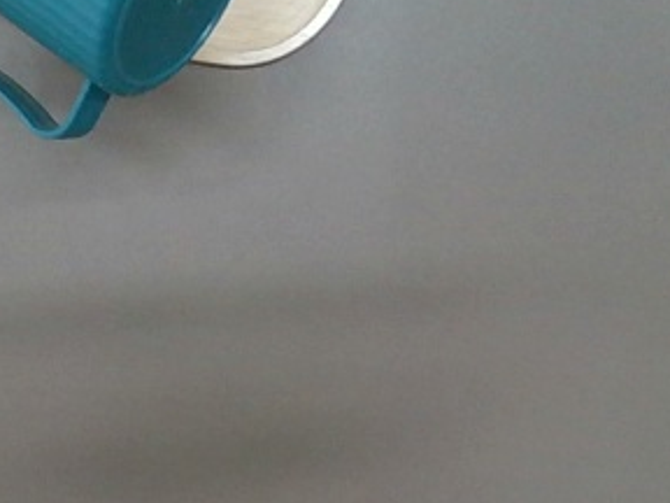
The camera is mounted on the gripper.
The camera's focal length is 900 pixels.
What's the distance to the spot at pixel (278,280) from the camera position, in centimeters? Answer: Around 57.9 cm.
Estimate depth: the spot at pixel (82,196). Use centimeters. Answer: Roughly 55.3 cm.
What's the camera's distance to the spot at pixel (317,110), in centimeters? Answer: It's 56.5 cm away.
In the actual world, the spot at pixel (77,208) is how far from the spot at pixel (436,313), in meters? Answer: I get 0.238 m.
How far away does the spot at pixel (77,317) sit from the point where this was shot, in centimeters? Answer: 56.4 cm or so.
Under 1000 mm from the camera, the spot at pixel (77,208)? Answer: yep
